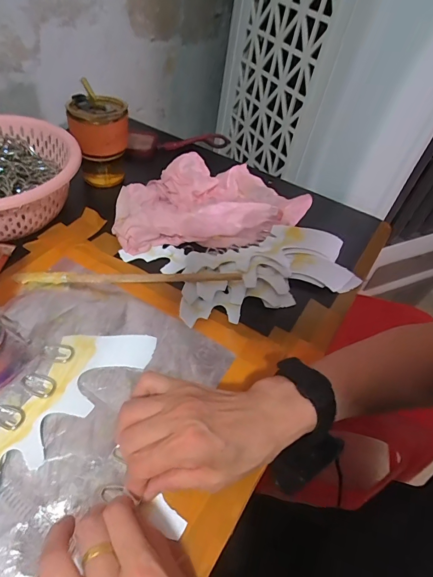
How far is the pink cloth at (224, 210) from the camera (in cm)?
50.9
